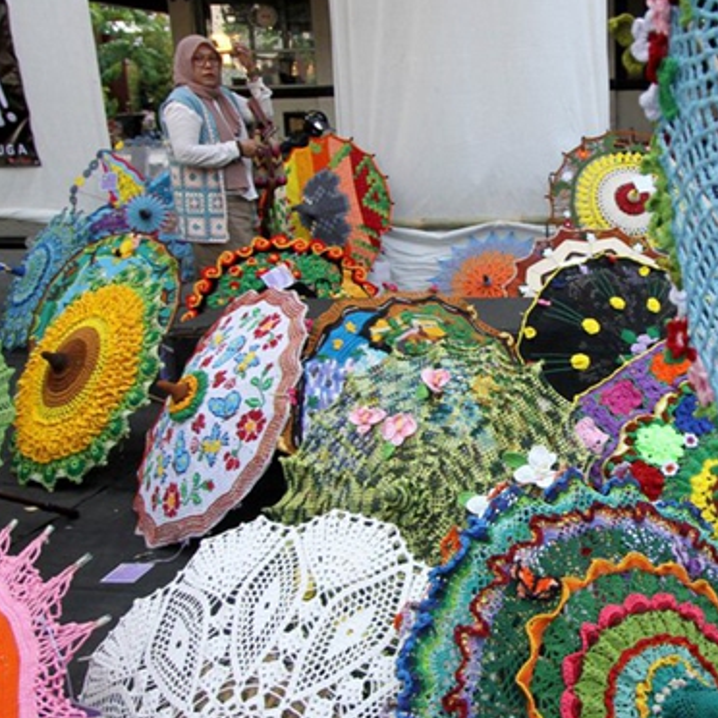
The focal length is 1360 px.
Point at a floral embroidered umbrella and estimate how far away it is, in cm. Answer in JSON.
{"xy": [220, 419], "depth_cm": 394.5}
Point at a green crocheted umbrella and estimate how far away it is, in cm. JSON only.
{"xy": [425, 441], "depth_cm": 340.6}
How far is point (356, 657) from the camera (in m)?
2.611
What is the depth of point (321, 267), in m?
5.296
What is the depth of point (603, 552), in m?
2.647
